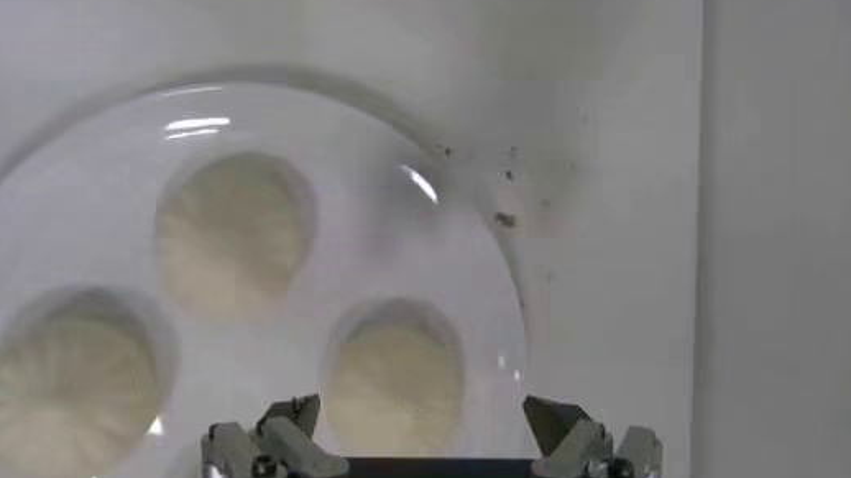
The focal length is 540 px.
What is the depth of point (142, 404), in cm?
29.6
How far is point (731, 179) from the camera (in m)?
0.392
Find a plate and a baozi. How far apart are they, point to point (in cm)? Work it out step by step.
Plate: at (64, 188), depth ≈ 27.8 cm
Baozi: at (393, 378), depth ≈ 32.8 cm
Difference across the image ≈ 20.2 cm
Depth difference = 32.8 - 27.8 = 5.0 cm
Distance = sqrt(difference across the image^2 + depth difference^2) = sqrt(20.2^2 + 5.0^2) = 20.8 cm
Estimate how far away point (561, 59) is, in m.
0.363
